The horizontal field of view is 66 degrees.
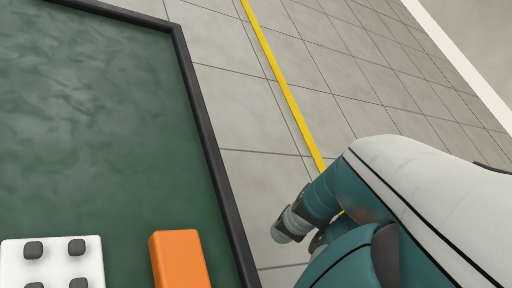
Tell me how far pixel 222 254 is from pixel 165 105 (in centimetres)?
21.9

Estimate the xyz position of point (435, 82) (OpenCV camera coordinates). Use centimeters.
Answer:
(198.1, -67.9, 434.7)

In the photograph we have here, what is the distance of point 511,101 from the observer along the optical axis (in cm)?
537.1

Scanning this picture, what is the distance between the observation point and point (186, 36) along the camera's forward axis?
232.3 centimetres

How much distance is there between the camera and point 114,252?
376 millimetres

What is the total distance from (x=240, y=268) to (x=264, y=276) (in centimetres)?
120.4

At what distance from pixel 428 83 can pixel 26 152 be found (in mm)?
4376

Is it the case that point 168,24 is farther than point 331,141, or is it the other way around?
point 331,141

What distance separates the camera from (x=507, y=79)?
17.832 feet

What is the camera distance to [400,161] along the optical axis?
101 millimetres

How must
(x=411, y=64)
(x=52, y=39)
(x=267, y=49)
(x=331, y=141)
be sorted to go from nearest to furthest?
(x=52, y=39)
(x=331, y=141)
(x=267, y=49)
(x=411, y=64)

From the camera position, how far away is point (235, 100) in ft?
7.177

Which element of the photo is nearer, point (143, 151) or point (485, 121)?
point (143, 151)

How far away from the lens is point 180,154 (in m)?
0.497

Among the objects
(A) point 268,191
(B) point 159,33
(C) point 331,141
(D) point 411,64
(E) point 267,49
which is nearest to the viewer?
(B) point 159,33

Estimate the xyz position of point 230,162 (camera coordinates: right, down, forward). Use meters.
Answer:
(-0.121, 0.087, 1.863)

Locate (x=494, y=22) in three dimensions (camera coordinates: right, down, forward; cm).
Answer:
(341.3, -173.9, 563.6)

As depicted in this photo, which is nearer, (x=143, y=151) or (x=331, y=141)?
(x=143, y=151)

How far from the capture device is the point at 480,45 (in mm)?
5767

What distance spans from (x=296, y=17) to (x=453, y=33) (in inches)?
153.22

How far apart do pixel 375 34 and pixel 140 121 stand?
165.70 inches

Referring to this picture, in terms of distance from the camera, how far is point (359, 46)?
377.7 centimetres

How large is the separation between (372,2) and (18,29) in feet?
16.957
